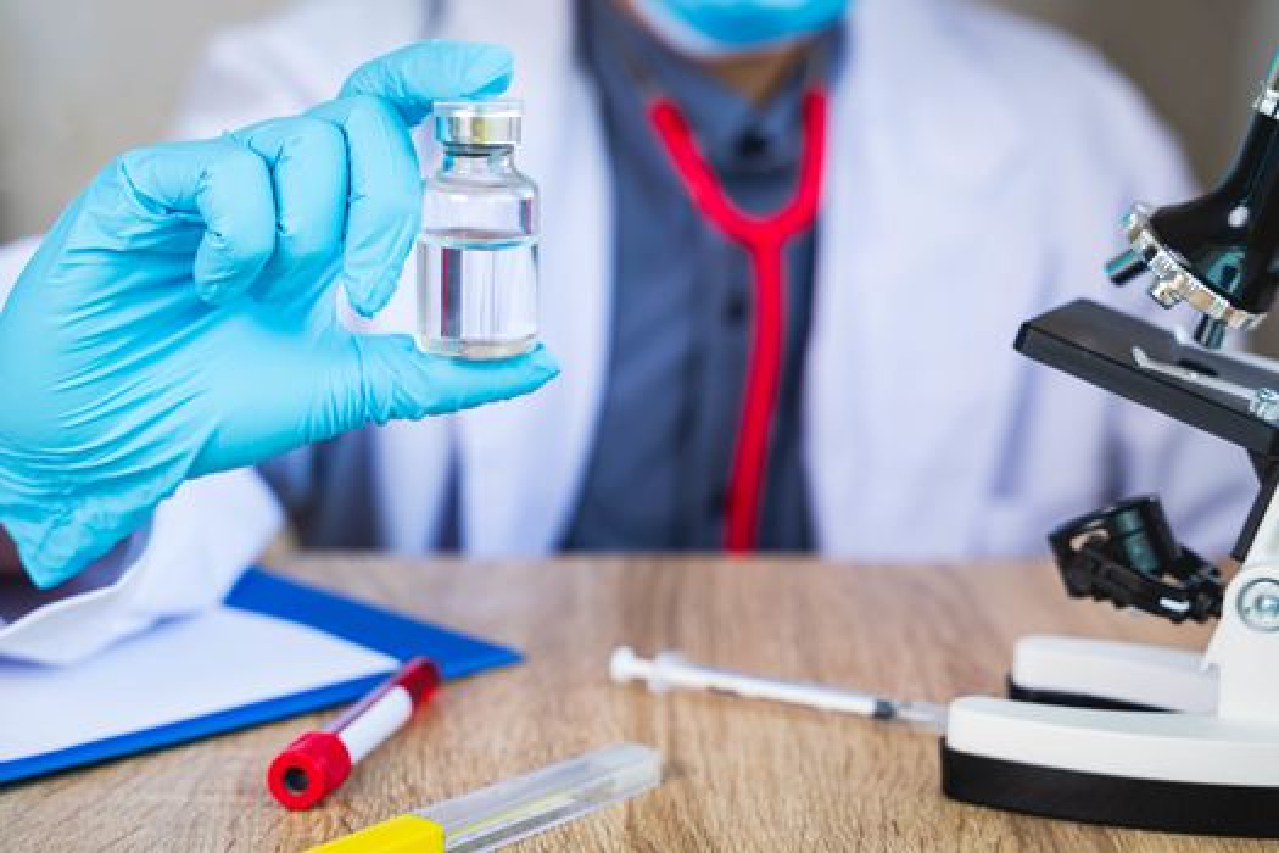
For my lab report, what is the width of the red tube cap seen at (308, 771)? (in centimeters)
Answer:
1.5 centimeters.
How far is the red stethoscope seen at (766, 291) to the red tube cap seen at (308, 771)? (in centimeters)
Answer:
41.2 centimeters.
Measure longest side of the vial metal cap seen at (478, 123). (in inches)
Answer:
0.8 inches.
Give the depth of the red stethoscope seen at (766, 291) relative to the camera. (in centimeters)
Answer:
91.0 centimeters.
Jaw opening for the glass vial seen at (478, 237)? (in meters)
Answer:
0.028 meters.
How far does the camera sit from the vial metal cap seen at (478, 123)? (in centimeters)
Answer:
52.2 centimeters.
